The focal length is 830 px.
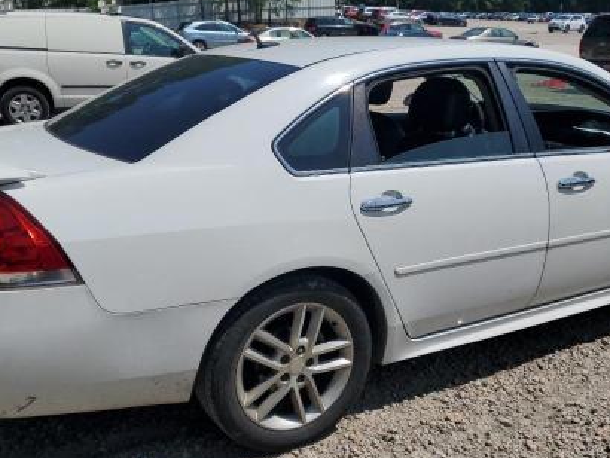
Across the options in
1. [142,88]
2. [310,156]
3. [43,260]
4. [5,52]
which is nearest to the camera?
[43,260]

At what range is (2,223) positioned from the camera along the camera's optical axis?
2.74 metres

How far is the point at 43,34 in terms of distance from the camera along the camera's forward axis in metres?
11.7

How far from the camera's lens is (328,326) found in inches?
129

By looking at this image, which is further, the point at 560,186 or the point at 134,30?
the point at 134,30

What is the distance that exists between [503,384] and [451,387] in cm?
25

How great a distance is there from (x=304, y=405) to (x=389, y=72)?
1.43 metres

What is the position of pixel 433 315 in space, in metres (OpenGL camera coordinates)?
(0.55, -0.37, -3.51)

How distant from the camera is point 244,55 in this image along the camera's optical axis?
386cm

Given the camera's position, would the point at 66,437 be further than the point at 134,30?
No

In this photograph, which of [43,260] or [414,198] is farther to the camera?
[414,198]

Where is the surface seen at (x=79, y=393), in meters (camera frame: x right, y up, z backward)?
(-0.76, -0.56, -2.86)

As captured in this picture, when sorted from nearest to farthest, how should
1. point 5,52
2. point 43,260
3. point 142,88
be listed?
point 43,260 → point 142,88 → point 5,52

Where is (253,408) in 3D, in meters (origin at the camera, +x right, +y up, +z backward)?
(-0.19, -0.68, -3.16)

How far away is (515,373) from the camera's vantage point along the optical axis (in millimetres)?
4002

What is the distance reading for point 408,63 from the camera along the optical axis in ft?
11.8

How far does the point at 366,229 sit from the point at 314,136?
1.37 ft

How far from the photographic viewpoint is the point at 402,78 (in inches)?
141

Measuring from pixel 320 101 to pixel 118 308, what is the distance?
3.72ft

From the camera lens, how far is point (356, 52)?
141 inches

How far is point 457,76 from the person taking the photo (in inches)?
151

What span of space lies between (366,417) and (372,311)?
0.53 metres

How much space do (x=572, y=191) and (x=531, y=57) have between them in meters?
0.67
